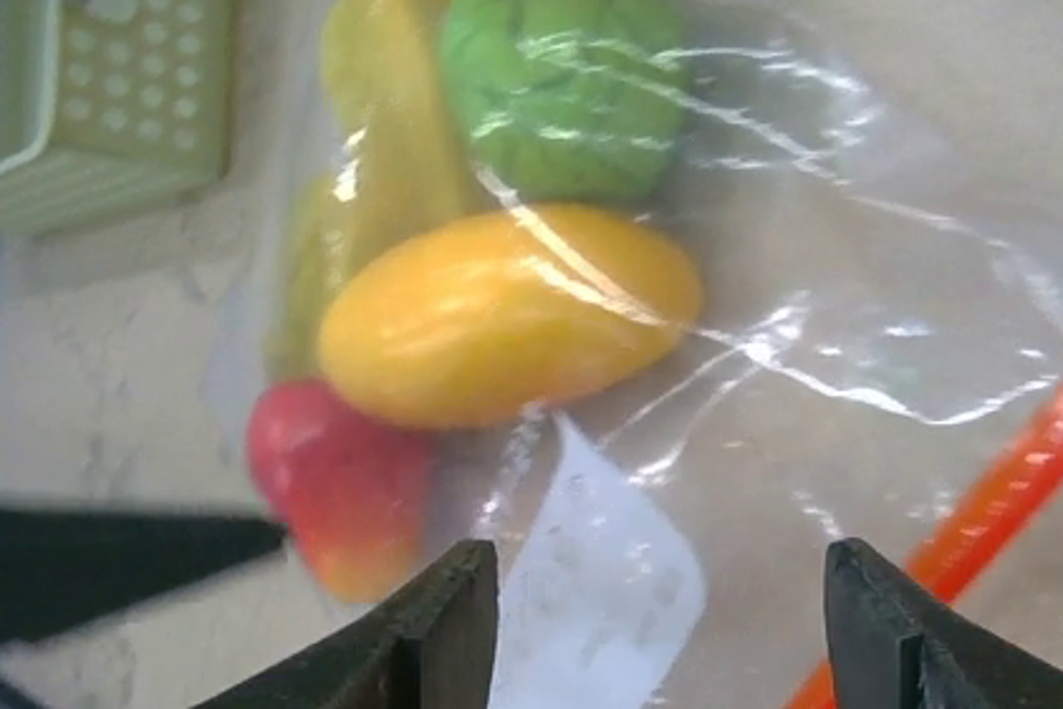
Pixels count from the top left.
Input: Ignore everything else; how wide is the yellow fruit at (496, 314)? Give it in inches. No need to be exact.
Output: 2 in.
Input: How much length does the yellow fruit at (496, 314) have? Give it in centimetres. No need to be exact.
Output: 12 cm.
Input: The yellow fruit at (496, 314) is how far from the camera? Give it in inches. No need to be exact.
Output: 10 in.
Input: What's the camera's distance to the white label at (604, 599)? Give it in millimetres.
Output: 254 mm.
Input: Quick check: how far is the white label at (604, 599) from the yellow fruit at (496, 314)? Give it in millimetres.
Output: 81 mm.
